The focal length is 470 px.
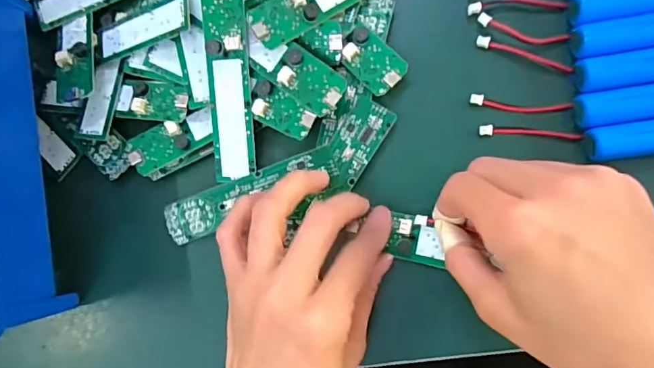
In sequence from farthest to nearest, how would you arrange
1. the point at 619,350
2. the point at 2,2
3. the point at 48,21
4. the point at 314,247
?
the point at 48,21 > the point at 2,2 > the point at 314,247 > the point at 619,350

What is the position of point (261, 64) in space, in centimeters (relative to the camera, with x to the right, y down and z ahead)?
(-4.0, -7.1, 28.0)

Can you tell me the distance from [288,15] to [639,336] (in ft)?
0.754

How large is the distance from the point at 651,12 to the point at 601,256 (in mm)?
154

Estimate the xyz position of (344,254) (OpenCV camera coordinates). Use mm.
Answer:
(9, 38, 252)

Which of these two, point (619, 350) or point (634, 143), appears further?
point (634, 143)

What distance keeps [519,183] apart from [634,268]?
0.054m

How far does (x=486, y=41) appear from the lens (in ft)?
0.944

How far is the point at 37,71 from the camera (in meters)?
0.322

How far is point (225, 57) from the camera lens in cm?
27.7

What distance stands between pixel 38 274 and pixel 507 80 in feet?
0.982

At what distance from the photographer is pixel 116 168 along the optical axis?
11.98 inches

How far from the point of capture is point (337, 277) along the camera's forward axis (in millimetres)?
241

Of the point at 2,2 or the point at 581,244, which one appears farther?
the point at 2,2

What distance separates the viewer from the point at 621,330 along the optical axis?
0.185 meters

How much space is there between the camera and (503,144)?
0.283 metres

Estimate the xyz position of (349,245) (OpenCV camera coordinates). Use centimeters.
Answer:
(1.2, 3.4, 25.6)

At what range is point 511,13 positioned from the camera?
0.290m

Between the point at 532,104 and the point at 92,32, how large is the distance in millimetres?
281

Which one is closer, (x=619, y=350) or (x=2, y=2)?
(x=619, y=350)

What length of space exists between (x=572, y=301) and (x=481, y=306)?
4.7 cm

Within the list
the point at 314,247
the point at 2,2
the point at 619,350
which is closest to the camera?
the point at 619,350

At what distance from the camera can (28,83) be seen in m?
0.291
